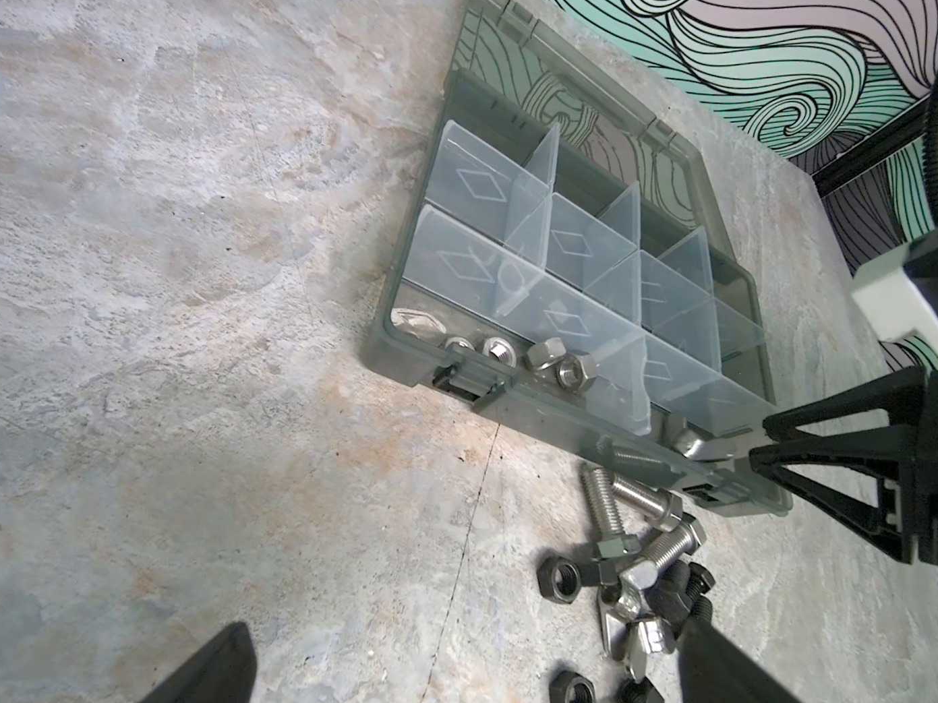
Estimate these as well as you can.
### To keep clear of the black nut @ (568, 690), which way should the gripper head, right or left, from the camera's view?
Left.

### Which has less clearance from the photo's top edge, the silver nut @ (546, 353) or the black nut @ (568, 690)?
The silver nut.

